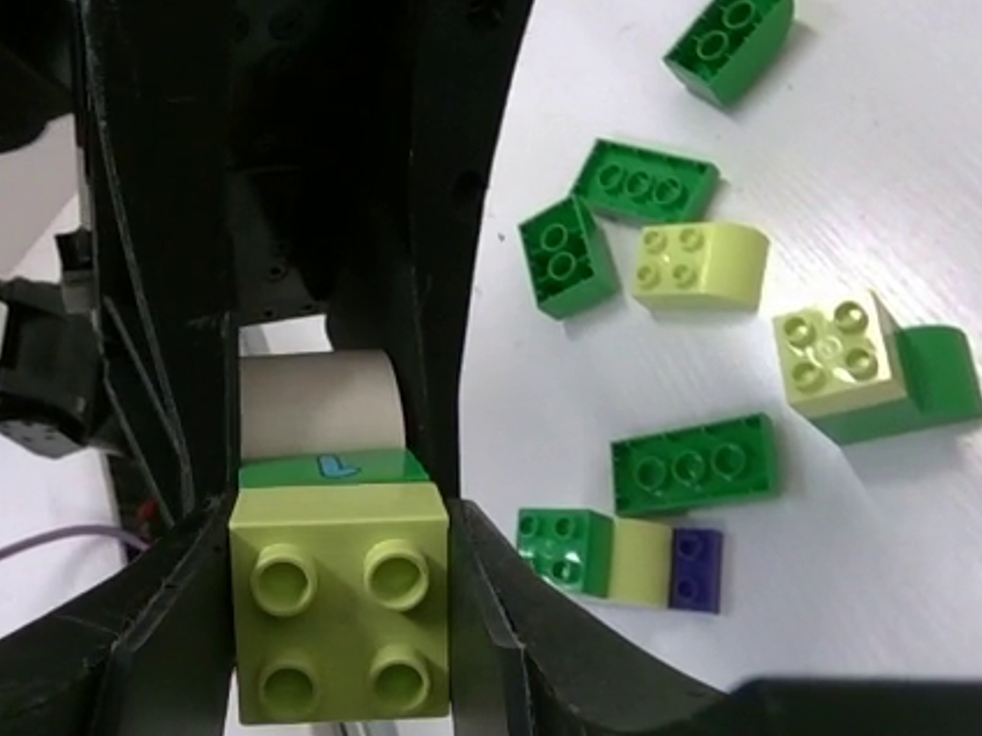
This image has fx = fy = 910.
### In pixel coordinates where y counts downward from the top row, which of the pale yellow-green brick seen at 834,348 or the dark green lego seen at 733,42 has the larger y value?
the pale yellow-green brick

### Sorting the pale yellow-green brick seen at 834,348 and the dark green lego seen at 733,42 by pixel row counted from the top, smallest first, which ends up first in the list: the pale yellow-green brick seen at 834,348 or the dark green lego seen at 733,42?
the dark green lego

